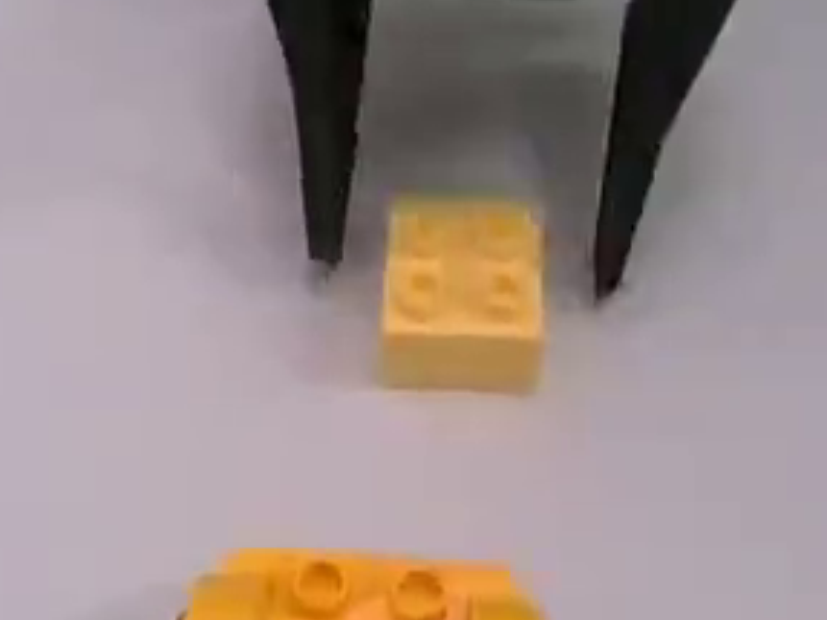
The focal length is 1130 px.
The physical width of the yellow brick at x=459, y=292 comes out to 3 centimetres.
